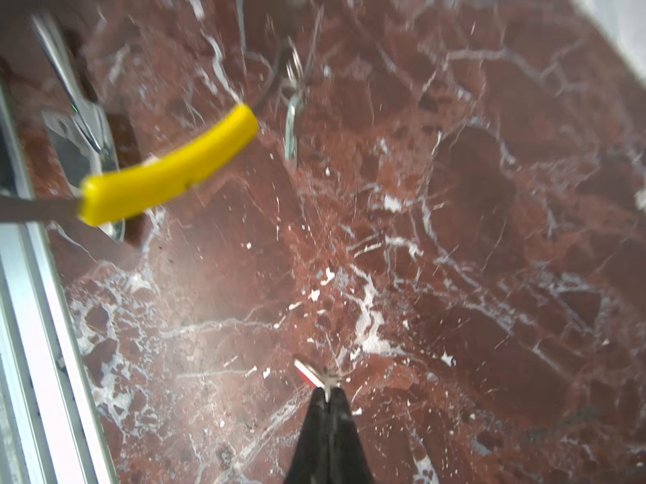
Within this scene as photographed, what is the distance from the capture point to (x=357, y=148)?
31.2cm

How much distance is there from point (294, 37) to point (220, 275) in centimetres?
28.7

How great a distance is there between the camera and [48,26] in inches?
12.14

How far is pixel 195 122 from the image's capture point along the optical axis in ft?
1.023

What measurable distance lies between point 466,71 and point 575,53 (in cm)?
15.1

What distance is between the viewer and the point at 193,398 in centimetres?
25.1

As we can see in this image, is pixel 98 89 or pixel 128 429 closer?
pixel 128 429

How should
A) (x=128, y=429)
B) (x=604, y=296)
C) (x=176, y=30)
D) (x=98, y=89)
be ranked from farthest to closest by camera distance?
(x=176, y=30) > (x=98, y=89) > (x=604, y=296) > (x=128, y=429)

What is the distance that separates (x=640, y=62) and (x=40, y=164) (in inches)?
29.48

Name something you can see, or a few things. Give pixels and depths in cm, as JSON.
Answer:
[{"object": "red key", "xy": [307, 371], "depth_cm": 25.9}]

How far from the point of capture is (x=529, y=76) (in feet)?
1.120

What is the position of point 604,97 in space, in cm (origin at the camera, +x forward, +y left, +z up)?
(33.9, -35.1, 16.9)

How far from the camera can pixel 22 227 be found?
28.0cm

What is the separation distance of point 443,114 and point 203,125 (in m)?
0.281

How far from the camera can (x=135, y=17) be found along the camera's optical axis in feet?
1.117

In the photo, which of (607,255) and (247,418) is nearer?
(247,418)

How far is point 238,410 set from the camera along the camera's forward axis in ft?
0.820

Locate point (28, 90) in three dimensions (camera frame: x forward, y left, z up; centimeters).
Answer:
(31.4, 33.5, 16.2)
